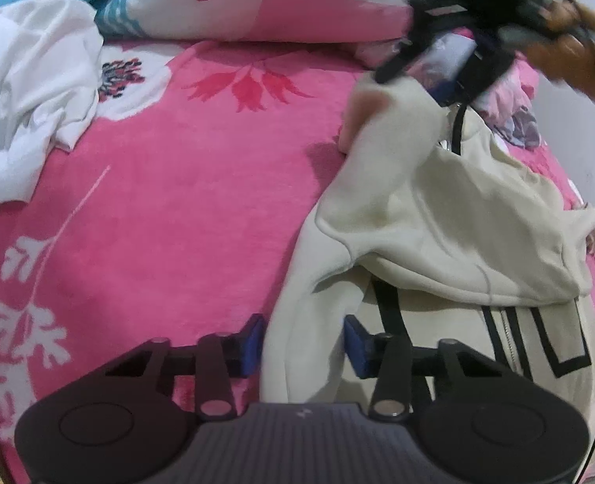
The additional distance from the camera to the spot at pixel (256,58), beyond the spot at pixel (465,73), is 130 millimetres.
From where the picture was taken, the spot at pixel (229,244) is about 183 millimetres away.
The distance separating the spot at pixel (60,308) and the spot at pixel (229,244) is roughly 113 millimetres.
